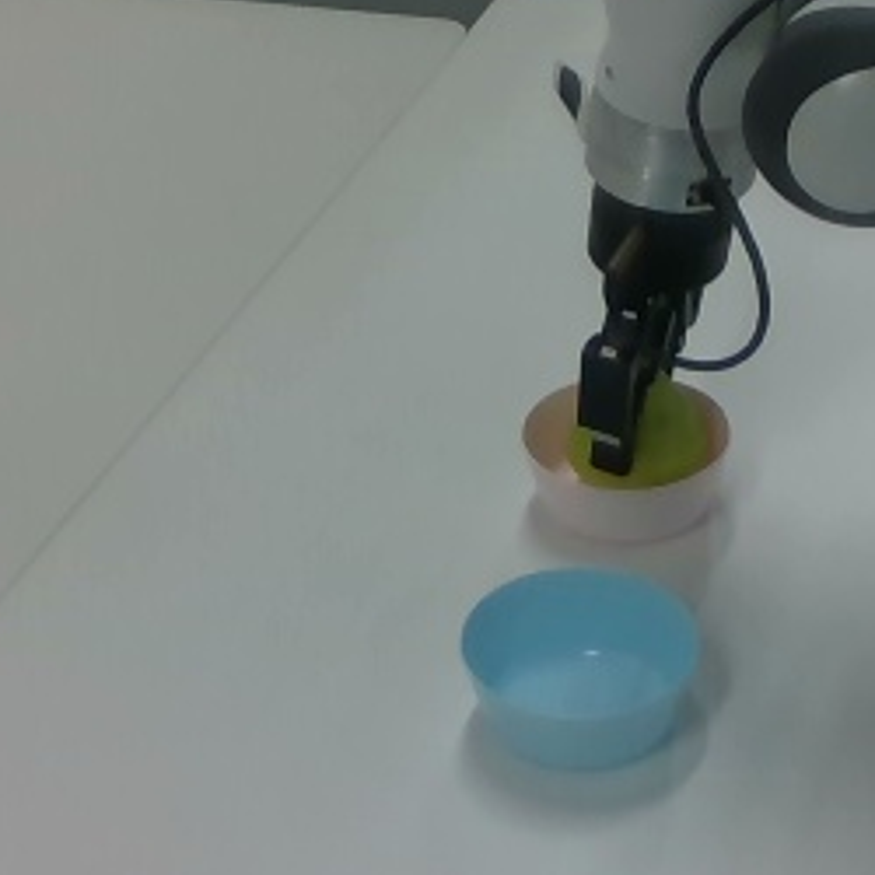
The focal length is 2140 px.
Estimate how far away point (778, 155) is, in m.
0.920
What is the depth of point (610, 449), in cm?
114.4
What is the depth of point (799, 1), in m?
0.942
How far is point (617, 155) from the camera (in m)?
1.034
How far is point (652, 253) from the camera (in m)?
1.066
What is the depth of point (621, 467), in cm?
115.7
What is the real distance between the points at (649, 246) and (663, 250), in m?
0.007
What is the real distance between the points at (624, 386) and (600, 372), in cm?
1.4
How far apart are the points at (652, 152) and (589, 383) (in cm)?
13.1
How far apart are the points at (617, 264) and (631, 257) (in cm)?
1.0
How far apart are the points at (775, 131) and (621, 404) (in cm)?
21.4
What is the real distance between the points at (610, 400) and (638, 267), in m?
0.070
